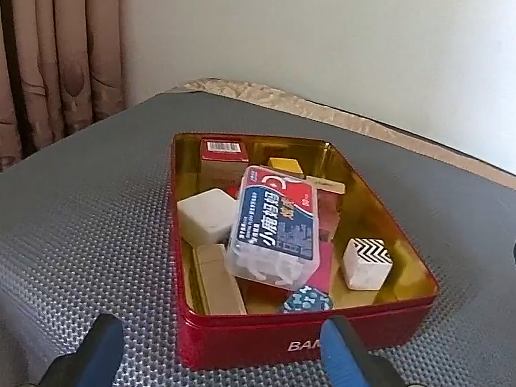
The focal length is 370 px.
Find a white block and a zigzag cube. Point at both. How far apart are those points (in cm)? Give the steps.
White block: pixel (205, 216), depth ≈ 29.3 cm
Zigzag cube: pixel (367, 264), depth ≈ 26.7 cm
Difference across the image ≈ 13.1 cm
Depth difference = 29.3 − 26.7 = 2.6 cm
Distance = √(difference across the image² + depth difference²) = √(13.1² + 2.6²) = 13.4 cm
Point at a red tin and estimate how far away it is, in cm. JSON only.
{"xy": [290, 334], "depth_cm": 20.5}
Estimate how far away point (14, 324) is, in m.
0.301
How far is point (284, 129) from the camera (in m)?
0.540
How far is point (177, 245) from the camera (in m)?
0.234
